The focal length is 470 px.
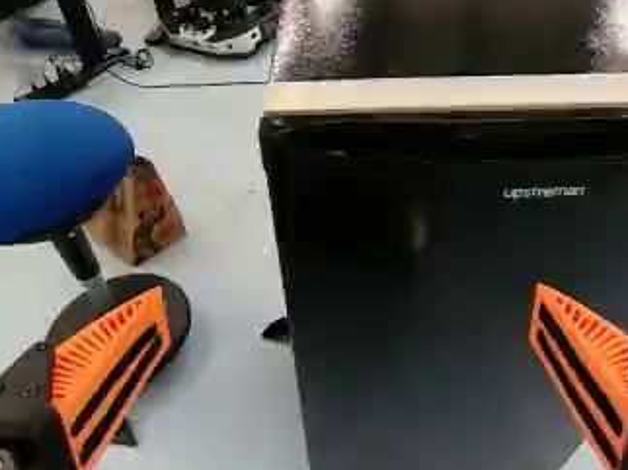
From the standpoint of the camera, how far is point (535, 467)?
827 millimetres

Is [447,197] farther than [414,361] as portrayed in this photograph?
No

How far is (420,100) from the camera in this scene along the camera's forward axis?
0.373 m

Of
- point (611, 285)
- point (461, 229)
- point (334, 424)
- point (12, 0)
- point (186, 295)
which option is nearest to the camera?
point (461, 229)

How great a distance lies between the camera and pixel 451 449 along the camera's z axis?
76.0 cm

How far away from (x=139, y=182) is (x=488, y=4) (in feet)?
2.954

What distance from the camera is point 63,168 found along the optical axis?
0.683 m

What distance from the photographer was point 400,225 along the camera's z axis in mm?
406

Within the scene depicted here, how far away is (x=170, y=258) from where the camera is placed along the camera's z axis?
52.10 inches

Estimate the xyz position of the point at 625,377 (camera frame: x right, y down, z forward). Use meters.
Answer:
(0.085, 0.039, 0.124)

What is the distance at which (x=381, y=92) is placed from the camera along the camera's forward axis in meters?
0.381

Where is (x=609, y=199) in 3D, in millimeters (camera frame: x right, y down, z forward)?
(256, -31, 386)

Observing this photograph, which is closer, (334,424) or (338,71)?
(338,71)

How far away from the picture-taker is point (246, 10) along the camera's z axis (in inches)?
88.72

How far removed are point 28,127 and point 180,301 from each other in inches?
20.57

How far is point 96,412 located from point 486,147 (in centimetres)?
31.4

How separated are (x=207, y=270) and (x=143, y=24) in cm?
187.7

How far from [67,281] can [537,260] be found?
119.8cm

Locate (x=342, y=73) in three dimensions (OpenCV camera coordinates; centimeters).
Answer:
(2.6, -14.6, 40.8)

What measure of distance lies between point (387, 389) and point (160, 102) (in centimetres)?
168.8

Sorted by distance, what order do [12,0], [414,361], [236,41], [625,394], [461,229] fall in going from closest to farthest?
[625,394] < [461,229] < [414,361] < [236,41] < [12,0]

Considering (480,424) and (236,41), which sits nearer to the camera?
(480,424)

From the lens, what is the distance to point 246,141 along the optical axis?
1716 millimetres
